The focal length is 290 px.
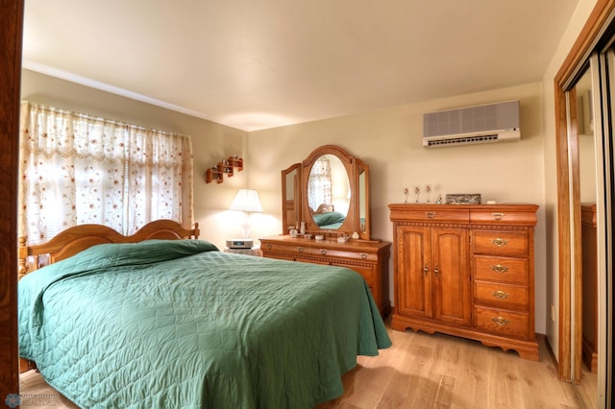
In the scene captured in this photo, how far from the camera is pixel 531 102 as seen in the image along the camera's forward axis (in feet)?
9.09

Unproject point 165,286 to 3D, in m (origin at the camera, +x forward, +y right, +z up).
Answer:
(1.87, -0.91, -0.53)

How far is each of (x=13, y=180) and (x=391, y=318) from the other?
333 centimetres

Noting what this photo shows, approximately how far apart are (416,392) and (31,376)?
2.79 m

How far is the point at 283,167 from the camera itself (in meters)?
4.24

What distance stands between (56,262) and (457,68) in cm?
363

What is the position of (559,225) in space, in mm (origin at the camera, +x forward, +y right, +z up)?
(2074, 1801, -148)

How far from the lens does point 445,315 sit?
2.75 metres

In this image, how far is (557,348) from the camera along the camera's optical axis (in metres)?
2.19

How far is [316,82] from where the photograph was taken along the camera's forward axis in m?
2.68

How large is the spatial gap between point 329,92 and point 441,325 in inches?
99.4

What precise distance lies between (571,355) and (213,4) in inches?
126

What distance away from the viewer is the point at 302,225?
3.91 metres

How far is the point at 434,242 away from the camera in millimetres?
2795

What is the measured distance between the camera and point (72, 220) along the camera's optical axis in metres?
2.58

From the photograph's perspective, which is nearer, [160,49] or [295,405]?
[295,405]

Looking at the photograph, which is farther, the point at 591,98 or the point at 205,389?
the point at 591,98

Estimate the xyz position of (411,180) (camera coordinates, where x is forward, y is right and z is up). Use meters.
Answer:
(3.35, 1.20, 0.28)

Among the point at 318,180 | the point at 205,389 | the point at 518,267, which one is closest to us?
the point at 205,389

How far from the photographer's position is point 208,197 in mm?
3877

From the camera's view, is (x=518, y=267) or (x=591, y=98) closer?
(x=591, y=98)

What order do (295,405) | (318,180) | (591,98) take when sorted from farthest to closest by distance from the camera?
(318,180)
(591,98)
(295,405)

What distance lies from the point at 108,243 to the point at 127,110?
1.36m
